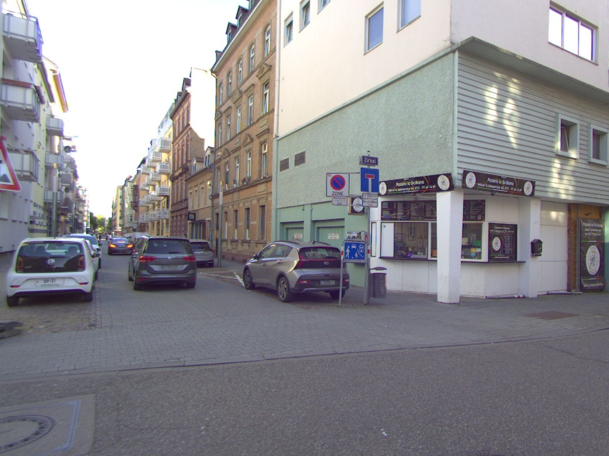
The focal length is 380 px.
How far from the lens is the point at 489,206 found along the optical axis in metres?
10.9

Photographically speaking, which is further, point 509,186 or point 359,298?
point 509,186

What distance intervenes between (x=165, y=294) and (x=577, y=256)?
13.5m

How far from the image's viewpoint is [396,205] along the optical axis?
38.4 feet

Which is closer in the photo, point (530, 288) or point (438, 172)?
point (438, 172)

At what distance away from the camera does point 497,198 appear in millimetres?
11109

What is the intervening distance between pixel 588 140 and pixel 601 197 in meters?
2.01

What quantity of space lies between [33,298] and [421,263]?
10.3 m

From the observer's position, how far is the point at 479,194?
10.8 meters

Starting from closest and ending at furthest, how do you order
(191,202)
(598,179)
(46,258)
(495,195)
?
(46,258) → (495,195) → (598,179) → (191,202)

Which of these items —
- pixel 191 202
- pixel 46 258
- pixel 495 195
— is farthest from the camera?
pixel 191 202

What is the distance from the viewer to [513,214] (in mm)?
11473

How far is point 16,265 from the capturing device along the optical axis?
8.42 m

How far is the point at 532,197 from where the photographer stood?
11.3 meters

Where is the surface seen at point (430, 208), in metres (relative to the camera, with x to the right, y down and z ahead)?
(3.84, -0.57, 11.34)

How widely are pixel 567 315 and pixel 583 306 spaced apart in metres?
1.57

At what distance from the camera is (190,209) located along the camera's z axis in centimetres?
3638

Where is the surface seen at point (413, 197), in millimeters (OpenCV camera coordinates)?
(3375, -917, 11584)

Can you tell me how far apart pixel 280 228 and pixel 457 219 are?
10387mm

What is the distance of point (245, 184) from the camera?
2255cm

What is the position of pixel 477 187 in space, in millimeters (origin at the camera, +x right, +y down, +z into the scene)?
(4541, -1023, 9782)

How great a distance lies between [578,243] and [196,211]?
29.1 metres

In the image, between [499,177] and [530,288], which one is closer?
[499,177]
